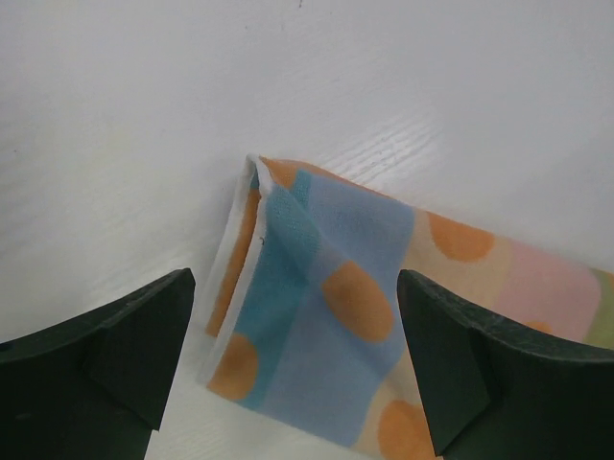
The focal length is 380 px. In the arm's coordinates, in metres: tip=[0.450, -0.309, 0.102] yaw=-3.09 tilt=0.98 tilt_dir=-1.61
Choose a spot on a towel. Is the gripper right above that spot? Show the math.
Towel: at (310, 354)
Where the gripper would land: (285, 273)
Error right in the picture ≈ 0.015 m
Error up in the picture ≈ -0.044 m
Picture right, in the arm's axes = (cos(yaw), sin(yaw)) = (cos(-3.09), sin(-3.09)) = (-0.999, -0.052)
Picture up, in the arm's axes = (-sin(yaw), cos(yaw)) = (0.052, -0.999)
Move = error right × picture right + error up × picture up = 0.015 × (-0.999, -0.052) + (-0.044) × (0.052, -0.999) = (-0.017, 0.043) m
New position = tip + move = (0.450, -0.309) + (-0.017, 0.043) = (0.433, -0.266) m
Length of the move = √((-0.017)² + 0.043²) = 0.046 m
Lined up (within 0.02 m)? 0.046 ≥ 0.02, so no
